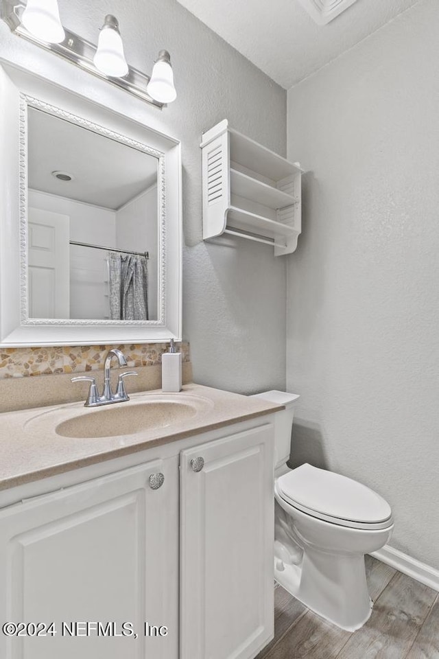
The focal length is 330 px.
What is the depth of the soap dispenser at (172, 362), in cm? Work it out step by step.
Opposite edges: (171, 339), (171, 392)
Actual size ≈ 21.8 cm
Apparent size = 392 − 339 = 53 px
Depth = focal length × actual size / apparent size = 330 × 21.8 / 53 = 135.7 cm
